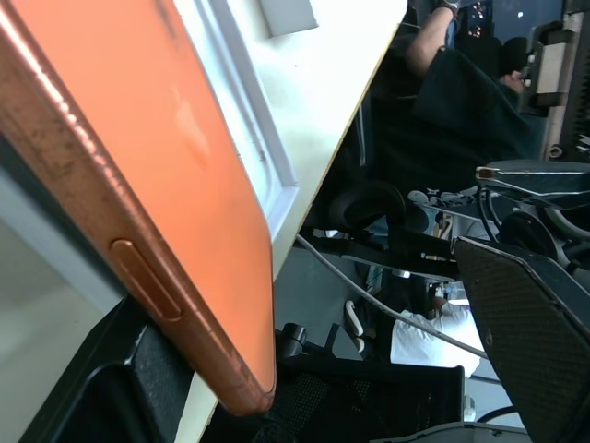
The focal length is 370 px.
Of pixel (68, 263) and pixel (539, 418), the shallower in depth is pixel (539, 418).
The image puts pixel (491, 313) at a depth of 3.3 inches.
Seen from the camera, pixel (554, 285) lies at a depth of 2.6 inches.
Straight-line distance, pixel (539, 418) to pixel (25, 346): 4.9 inches.
